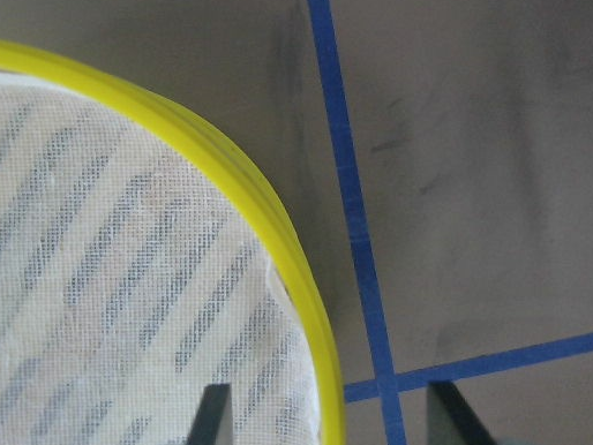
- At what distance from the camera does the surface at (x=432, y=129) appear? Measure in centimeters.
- 25.7 centimeters
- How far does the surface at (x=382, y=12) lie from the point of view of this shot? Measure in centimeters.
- 24.8 centimeters
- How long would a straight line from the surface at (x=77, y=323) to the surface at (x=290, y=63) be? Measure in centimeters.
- 14.8 centimeters
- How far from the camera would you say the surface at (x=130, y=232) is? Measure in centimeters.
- 16.9 centimeters
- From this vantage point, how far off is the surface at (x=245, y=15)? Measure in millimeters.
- 244 millimeters
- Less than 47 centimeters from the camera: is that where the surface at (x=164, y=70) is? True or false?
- true
